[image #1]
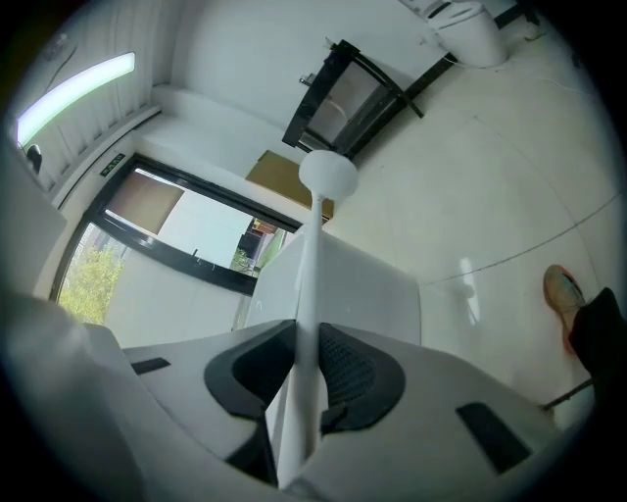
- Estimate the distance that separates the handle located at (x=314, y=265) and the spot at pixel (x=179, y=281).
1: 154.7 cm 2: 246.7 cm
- 1: 154.7 cm
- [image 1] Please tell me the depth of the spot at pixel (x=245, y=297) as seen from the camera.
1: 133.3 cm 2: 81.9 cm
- 1: 133.3 cm
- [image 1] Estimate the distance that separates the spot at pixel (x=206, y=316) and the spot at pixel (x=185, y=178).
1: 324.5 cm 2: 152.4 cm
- 2: 152.4 cm
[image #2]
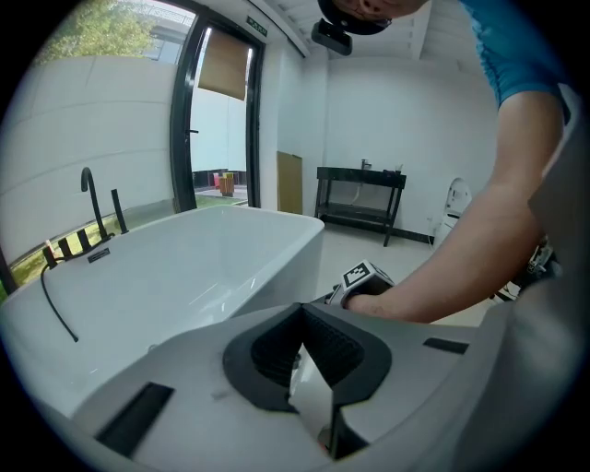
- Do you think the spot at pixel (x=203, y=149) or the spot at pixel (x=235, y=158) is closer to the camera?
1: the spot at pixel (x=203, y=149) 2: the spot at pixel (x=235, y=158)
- 1: the spot at pixel (x=203, y=149)
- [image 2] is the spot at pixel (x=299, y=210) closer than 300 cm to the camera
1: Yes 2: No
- 1: Yes
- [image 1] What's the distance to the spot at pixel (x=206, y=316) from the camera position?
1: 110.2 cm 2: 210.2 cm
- 1: 110.2 cm
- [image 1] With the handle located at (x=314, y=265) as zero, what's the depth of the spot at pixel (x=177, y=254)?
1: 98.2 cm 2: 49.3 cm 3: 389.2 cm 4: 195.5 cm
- 1: 98.2 cm
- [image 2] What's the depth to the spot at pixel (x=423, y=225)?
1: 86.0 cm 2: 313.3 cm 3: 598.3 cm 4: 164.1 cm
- 4: 164.1 cm
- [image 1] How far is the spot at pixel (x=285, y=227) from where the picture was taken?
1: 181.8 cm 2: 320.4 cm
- 1: 181.8 cm
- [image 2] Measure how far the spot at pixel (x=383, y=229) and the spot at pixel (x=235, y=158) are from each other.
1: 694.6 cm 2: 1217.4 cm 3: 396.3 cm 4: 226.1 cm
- 4: 226.1 cm
